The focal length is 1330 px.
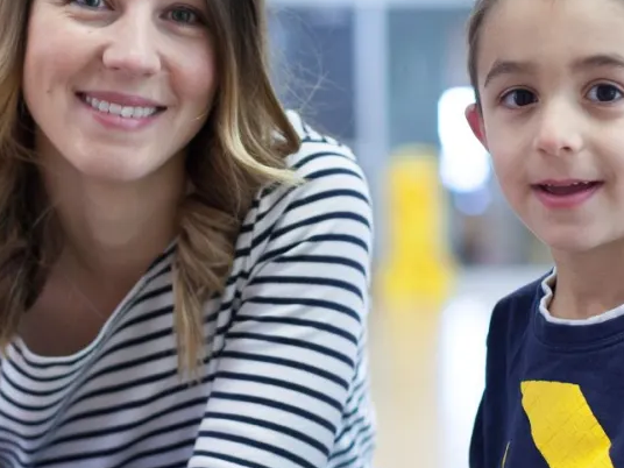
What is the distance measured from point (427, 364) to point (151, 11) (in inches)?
200

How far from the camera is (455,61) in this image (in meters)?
11.9

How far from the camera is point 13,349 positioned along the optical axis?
1.71 metres

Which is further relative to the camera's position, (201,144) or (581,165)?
(201,144)

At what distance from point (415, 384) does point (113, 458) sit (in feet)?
13.7

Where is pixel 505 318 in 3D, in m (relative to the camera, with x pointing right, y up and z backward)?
(0.22, -0.10, -1.59)

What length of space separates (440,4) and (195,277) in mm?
10411

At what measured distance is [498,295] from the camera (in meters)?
10.3

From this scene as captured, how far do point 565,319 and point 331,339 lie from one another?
308mm

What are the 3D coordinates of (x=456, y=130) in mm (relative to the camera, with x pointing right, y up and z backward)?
(1238, 893, -11790)

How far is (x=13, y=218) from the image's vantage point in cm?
175

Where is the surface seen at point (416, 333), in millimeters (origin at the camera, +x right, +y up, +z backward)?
(596, -578, -7919)

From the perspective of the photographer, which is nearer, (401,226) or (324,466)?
(324,466)

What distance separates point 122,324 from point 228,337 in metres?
0.16

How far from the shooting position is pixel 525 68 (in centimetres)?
135

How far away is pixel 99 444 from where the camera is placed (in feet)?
5.83

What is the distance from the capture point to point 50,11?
1585 millimetres

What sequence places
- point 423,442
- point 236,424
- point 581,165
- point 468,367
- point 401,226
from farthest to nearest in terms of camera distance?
point 401,226 → point 468,367 → point 423,442 → point 236,424 → point 581,165

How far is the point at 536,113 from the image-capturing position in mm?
1353

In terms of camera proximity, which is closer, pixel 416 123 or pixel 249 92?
pixel 249 92

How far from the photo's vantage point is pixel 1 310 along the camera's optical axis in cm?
171

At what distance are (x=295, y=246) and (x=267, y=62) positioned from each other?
9.3 inches

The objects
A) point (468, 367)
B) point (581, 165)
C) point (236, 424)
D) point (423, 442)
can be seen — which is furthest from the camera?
point (468, 367)
